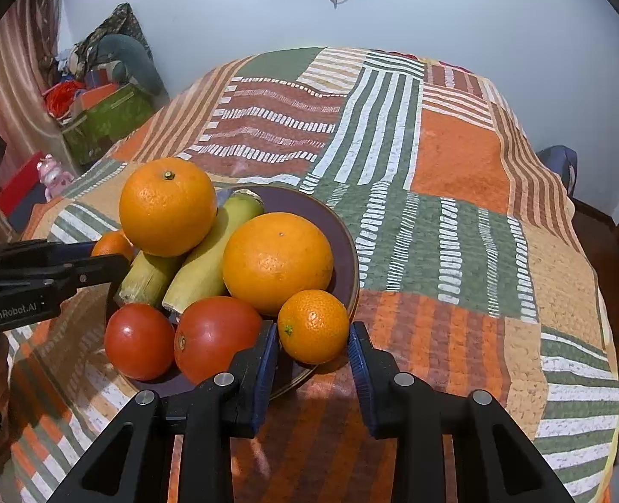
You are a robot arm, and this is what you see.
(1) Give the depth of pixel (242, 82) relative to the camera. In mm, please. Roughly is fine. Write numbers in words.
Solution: three hundred fifty millimetres
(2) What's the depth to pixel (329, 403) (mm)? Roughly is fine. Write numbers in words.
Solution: one hundred nineteen millimetres
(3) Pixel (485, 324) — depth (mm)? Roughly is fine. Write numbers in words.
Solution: one hundred thirty-seven millimetres
